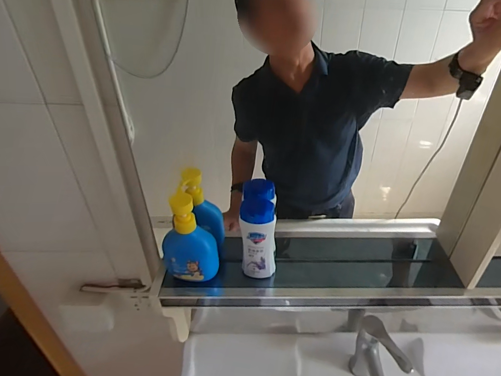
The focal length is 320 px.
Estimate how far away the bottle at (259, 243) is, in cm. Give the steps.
Opposite edges: (257, 202), (257, 279)
True span ≈ 12.9 cm
Apparent span = 279 - 202 = 77 px
Distance from the camera = focal length * true span / apparent span = 320 * 12.9 / 77 = 53.6 cm
